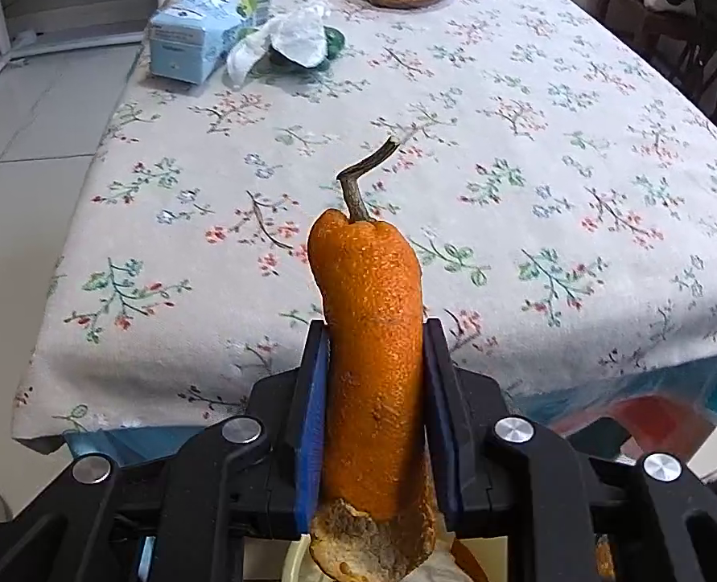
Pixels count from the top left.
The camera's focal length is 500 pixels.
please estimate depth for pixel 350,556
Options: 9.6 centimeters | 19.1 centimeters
9.6 centimeters
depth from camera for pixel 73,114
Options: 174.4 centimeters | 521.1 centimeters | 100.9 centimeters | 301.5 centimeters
100.9 centimeters
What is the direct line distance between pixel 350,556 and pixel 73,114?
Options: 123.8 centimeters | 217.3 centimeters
123.8 centimeters
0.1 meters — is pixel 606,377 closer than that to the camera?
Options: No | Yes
No
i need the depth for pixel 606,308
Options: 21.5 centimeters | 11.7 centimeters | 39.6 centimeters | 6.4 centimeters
21.5 centimeters
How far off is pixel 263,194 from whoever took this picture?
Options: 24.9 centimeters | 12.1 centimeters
24.9 centimeters
